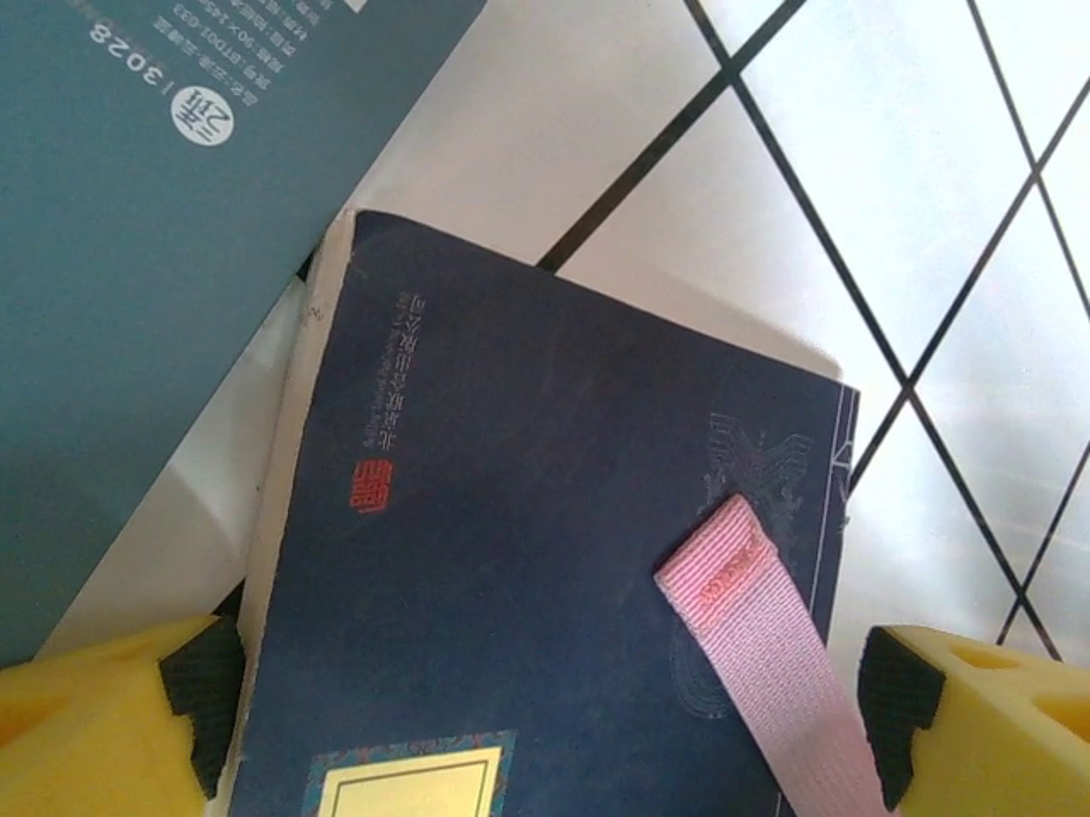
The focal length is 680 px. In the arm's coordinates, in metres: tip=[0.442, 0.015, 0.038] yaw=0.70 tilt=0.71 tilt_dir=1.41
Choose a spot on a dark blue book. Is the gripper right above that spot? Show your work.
Dark blue book: pixel (511, 562)
Going straight down, the gripper lands at: (488, 620)
Offset right in the picture ≈ 0.004 m
Offset up in the picture ≈ 0.010 m
Picture right, in the arm's axes = (cos(yaw), sin(yaw)) = (cos(0.70), sin(0.70)) = (0.765, 0.644)
Picture up, in the arm's axes = (-sin(yaw), cos(yaw)) = (-0.644, 0.765)
Move = offset right * picture right + offset up * picture up = 0.004 * (0.765, 0.644) + 0.010 * (-0.644, 0.765) = (-0.003, 0.010) m
Target = tip + move = (0.442, 0.015) + (-0.003, 0.010) = (0.439, 0.025) m
Length of the move = sqrt((-0.003)^2 + 0.010^2) = 0.010 m
Lined up (within 0.02 m)? 0.010 < 0.02, so yes
